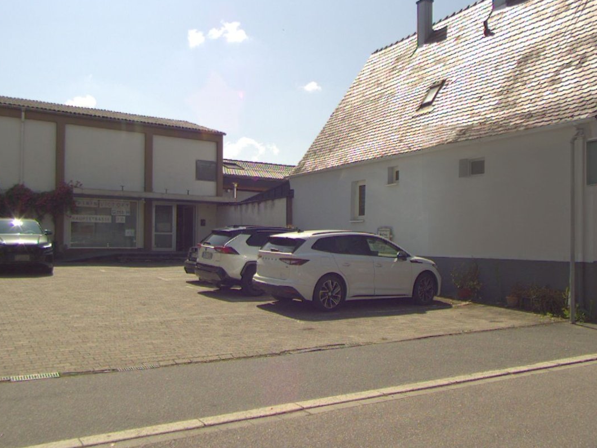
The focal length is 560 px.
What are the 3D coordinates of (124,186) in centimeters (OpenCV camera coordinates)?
(-796, -164, 2497)

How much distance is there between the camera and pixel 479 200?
13.6 meters

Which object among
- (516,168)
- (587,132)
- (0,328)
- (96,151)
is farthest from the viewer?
(96,151)

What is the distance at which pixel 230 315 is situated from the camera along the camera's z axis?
1002cm

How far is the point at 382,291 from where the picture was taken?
484 inches

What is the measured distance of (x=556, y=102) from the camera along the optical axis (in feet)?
40.9

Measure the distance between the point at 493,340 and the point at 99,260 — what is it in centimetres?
1608

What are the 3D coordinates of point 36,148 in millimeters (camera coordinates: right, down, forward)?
(-10958, -3029, 22684)

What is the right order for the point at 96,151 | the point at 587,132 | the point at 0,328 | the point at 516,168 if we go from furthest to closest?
the point at 96,151, the point at 516,168, the point at 587,132, the point at 0,328

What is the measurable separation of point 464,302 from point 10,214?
17815 millimetres

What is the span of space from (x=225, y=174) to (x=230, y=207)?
5187 millimetres

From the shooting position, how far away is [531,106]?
13.0m

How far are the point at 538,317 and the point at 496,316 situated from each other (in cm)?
77

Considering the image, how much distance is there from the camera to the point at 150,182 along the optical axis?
25.7 metres

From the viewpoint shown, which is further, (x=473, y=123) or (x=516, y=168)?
(x=473, y=123)

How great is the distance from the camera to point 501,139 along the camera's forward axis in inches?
517

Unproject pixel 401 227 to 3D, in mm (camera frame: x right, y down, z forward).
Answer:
(2936, 114, 16087)

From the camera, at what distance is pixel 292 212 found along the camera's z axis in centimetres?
2167

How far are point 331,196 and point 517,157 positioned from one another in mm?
7616

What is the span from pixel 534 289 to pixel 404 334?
15.8ft

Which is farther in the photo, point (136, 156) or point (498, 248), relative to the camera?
point (136, 156)

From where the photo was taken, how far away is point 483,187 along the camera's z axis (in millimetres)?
13348

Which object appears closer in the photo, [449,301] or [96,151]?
[449,301]
